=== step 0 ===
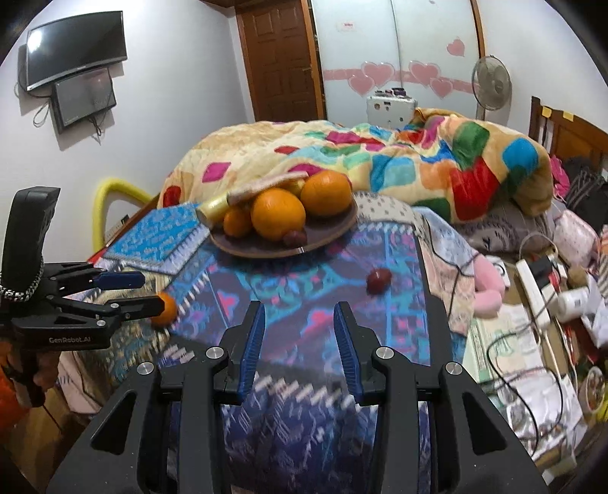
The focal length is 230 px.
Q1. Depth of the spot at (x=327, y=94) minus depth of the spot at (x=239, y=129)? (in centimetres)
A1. ~86.5 cm.

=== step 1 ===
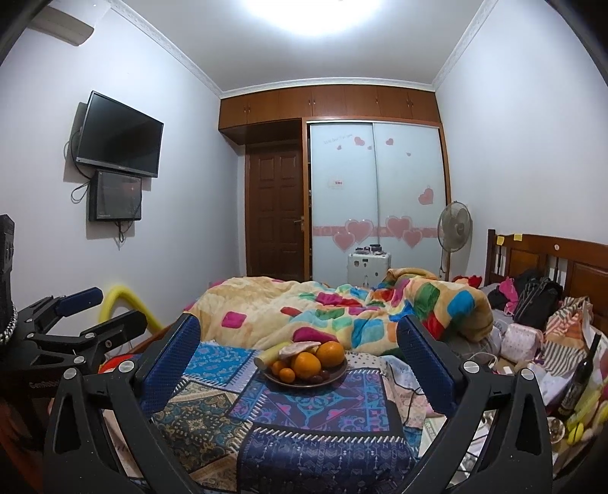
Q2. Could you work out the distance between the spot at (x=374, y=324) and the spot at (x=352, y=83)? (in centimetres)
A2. ~250.1 cm.

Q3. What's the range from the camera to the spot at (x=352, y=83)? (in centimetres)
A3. ~205.9 cm.

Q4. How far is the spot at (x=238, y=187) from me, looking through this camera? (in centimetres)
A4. ~309.6 cm.

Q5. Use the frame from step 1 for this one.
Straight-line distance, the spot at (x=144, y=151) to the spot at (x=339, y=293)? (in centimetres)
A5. ~158.8 cm.

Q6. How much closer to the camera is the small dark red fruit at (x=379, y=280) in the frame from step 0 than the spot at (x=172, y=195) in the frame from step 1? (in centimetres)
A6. 155.0 cm.

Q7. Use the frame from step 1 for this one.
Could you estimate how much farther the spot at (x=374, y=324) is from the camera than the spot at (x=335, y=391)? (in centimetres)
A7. ~40.0 cm.

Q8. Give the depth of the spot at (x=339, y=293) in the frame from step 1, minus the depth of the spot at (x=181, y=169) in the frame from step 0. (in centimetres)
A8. 57.6 cm.

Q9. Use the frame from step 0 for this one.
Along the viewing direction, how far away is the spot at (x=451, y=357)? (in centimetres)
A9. ~14.1 cm.

